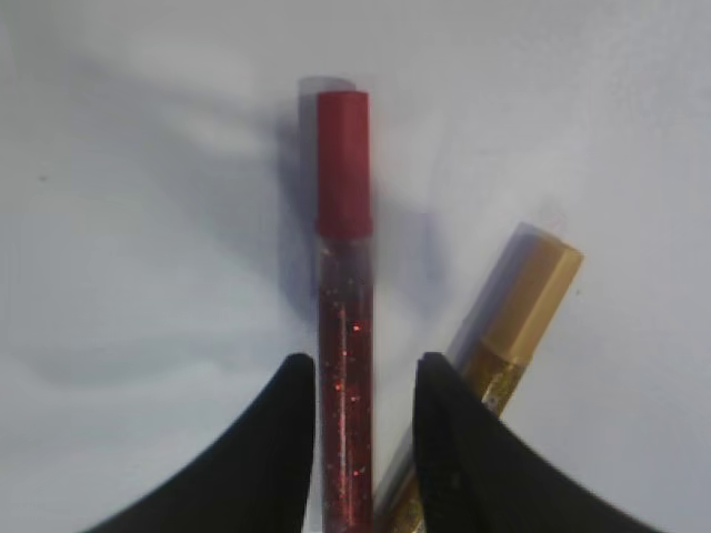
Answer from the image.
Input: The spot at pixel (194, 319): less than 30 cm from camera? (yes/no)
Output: yes
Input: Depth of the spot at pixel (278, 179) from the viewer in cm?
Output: 13.1 cm
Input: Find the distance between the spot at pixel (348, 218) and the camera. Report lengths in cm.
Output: 12.5 cm
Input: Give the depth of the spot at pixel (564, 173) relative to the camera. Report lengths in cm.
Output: 13.8 cm
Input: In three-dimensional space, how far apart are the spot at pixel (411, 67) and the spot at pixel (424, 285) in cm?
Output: 5.5 cm
